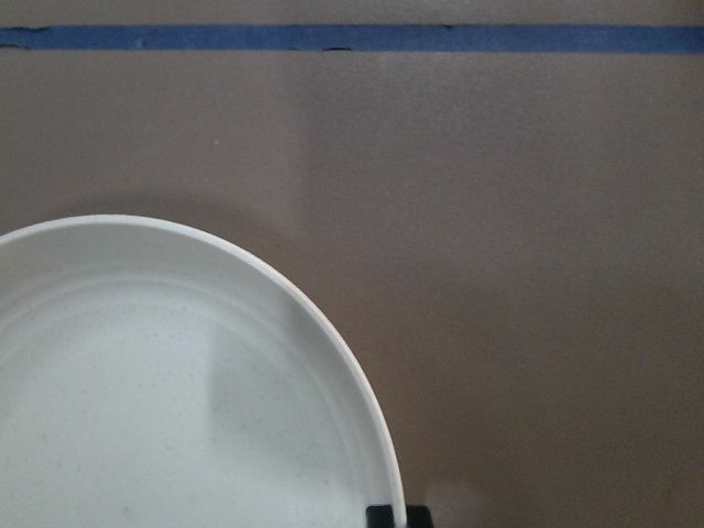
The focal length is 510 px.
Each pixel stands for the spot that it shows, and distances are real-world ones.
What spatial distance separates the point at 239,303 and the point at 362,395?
0.053 m

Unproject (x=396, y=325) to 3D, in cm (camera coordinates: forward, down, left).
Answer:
(17.8, 2.2, -1.5)

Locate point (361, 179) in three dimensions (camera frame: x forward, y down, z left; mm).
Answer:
(183, -30, -3)

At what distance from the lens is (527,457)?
0.170m

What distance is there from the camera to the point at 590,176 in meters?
0.174

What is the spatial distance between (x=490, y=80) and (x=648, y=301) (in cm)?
9.3

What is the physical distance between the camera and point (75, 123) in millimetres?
196

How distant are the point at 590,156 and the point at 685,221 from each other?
0.124 feet

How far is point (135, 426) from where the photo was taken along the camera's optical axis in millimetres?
185

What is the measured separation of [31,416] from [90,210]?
0.263 feet

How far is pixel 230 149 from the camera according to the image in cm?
18.9

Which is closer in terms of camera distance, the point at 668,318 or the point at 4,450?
the point at 668,318

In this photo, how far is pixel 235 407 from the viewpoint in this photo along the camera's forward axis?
18.1cm

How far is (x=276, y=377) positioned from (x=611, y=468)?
11.5 centimetres

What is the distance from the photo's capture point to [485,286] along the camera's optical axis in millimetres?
176

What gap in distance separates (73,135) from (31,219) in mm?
36

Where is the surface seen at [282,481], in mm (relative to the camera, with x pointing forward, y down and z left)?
(177, 76, 25)

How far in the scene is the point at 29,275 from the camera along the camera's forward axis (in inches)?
6.98

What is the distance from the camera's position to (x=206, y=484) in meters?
0.181
